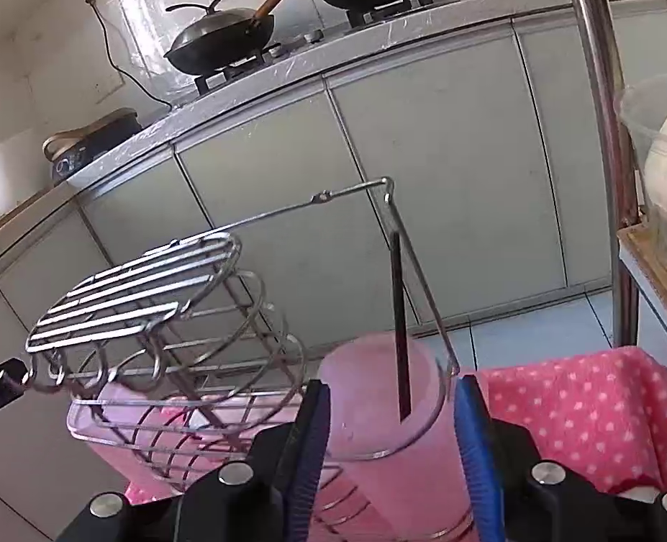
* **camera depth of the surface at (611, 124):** 36.7 centimeters.
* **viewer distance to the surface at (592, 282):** 98.4 centimeters.
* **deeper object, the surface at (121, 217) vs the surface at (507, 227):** The surface at (121, 217).
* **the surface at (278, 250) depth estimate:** 107.3 centimeters.
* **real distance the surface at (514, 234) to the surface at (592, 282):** 26.5 centimeters.
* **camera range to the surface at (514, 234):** 95.4 centimeters.
